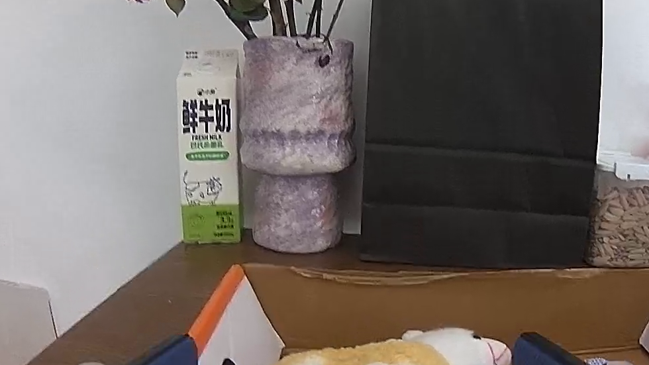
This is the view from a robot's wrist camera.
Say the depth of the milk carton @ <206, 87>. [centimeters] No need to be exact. 54 centimeters
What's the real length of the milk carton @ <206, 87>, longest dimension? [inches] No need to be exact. 9 inches
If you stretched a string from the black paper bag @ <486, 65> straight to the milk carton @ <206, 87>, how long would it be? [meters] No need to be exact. 0.31 meters
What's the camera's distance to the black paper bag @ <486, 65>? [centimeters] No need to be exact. 49 centimeters
